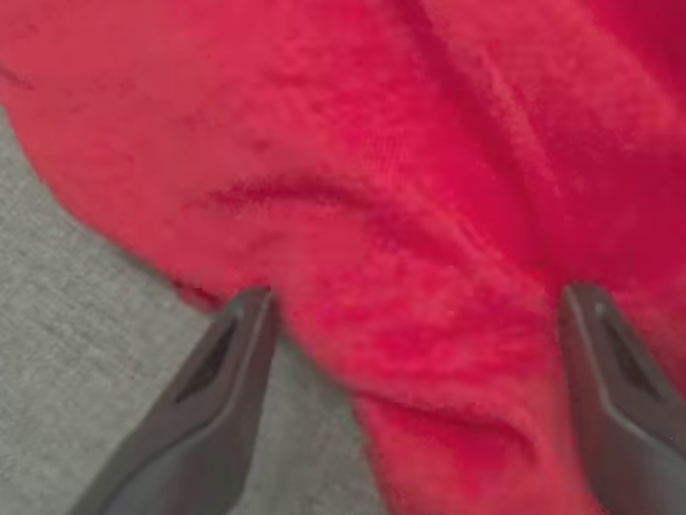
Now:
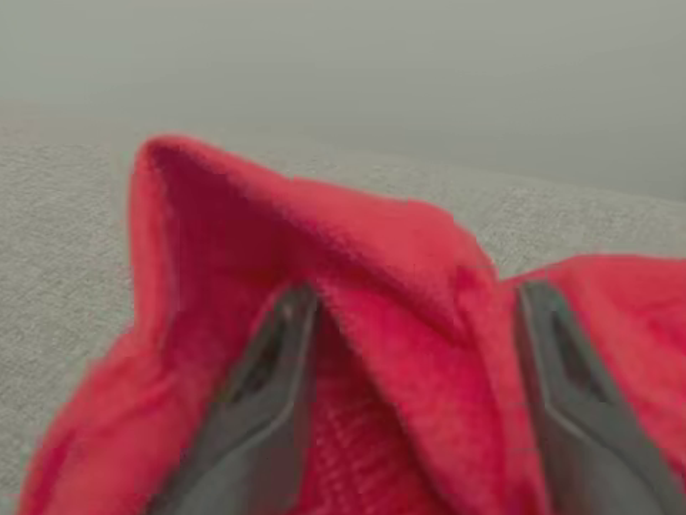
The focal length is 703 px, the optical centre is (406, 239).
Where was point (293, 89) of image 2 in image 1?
out of view
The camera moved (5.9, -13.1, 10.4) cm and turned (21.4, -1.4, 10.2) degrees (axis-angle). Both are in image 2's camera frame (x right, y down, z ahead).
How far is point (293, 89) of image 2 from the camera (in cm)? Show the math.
Same point in image 1: out of view, so can't triangulate
Depth ≈ 66.8 cm
